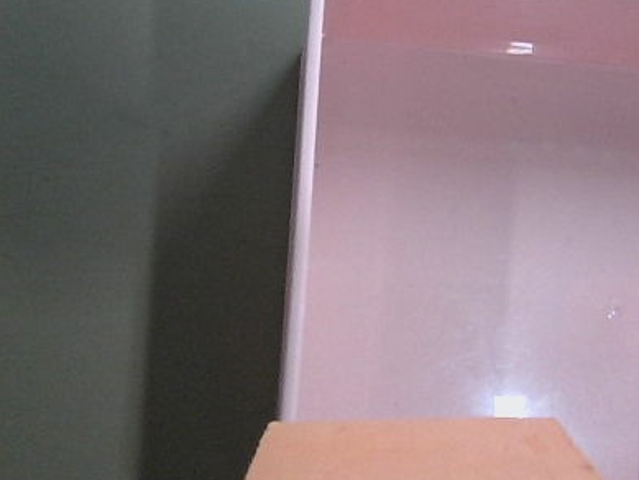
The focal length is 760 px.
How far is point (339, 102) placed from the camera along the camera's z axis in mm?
326

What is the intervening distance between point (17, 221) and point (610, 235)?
258mm

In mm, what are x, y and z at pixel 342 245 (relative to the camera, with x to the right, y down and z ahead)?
(10, 2, 329)

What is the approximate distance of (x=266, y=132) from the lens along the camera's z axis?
324 mm

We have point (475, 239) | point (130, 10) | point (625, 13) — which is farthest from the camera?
point (475, 239)

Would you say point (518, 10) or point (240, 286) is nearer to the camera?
point (518, 10)

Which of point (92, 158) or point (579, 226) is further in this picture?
point (579, 226)

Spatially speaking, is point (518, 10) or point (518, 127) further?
point (518, 127)

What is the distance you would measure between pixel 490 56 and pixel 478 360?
0.448 feet

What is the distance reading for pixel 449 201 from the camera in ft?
1.104

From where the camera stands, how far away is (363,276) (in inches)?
13.07

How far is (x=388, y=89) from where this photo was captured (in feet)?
1.079

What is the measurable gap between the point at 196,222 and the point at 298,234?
0.103 m

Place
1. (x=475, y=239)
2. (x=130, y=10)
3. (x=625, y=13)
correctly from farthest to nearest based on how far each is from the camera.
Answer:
(x=475, y=239)
(x=130, y=10)
(x=625, y=13)

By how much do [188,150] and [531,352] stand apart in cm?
17.7

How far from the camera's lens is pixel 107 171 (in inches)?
12.47

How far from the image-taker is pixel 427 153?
33.4 cm

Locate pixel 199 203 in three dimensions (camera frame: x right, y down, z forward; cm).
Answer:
(-5.0, -1.6, 32.1)

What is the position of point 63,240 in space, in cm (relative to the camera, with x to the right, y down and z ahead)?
(-10.3, 0.0, 31.6)

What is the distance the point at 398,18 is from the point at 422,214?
3.43 inches

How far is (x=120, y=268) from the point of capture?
31.9cm

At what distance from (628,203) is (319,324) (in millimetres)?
155

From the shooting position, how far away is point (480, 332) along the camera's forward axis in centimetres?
34.2
